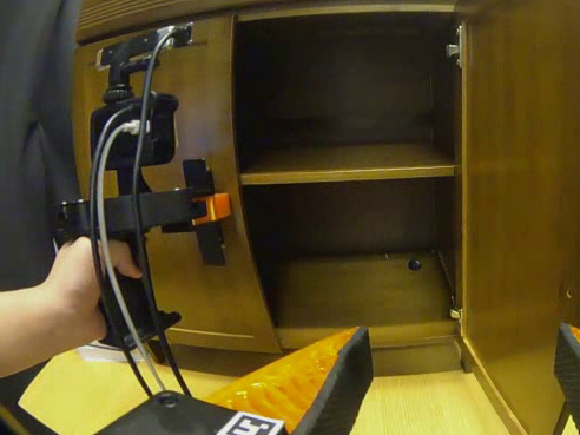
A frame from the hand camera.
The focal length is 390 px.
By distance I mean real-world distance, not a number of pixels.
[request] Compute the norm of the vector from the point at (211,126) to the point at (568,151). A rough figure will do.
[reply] Approx. 40 cm.
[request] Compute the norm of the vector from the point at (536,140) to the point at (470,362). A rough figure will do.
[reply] Approx. 39 cm.
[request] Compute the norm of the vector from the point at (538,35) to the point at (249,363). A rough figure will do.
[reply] Approx. 69 cm.
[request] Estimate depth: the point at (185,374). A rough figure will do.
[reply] Approx. 63 cm.
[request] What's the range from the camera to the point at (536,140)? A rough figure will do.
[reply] Approx. 20 cm.
